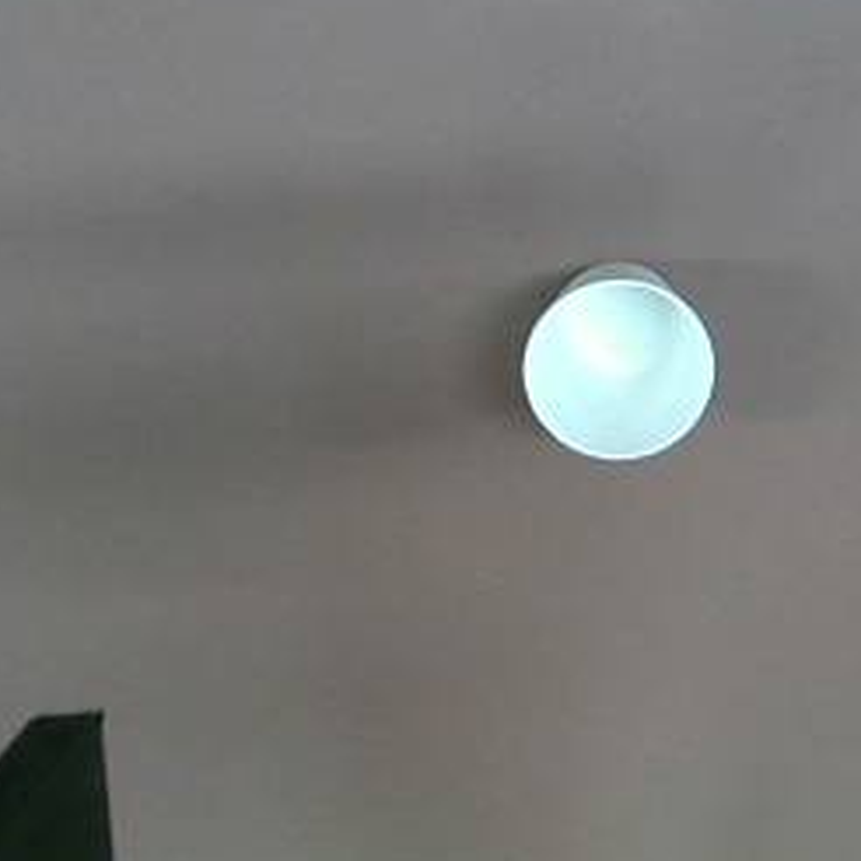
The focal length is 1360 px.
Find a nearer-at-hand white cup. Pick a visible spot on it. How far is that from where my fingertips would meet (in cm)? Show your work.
Where the fingertips would meet: pixel (506, 729), depth ≈ 16.4 cm
Nearer-at-hand white cup: pixel (614, 351), depth ≈ 58.3 cm
Ahead = object depth - fingertip depth = 58.3 - 16.4 = 41.9 cm
Right of the fingertips ≈ 1.9 cm
Down from the fingertips ≈ -1.0 cm
Total distance = √(ahead² + right² + down²) = √(41.9² + 1.9² + (-1.0)²) = 42.0 cm
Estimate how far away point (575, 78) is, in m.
0.608
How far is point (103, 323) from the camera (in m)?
0.631
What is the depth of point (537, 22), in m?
0.603
